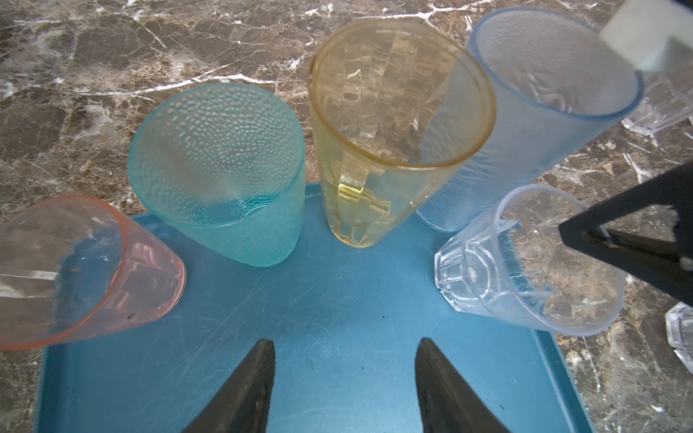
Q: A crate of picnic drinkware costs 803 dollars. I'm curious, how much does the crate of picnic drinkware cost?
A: The crate of picnic drinkware costs 803 dollars.
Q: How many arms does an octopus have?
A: An octopus has eight arms.
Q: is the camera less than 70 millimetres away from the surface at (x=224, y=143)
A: no
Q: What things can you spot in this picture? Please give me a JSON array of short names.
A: ["pink tumbler", "teal tumbler", "yellow tumbler", "blue tumbler", "clear tumbler", "blue tray", "brown marbled surface", "black gripper fingers", "white object at the top right"]
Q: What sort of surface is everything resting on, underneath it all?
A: A brown marbled surface
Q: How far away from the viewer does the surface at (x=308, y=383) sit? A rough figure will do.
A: 186 millimetres
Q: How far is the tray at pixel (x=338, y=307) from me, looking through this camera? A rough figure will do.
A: 205 millimetres
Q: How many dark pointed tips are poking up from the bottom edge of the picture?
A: Two
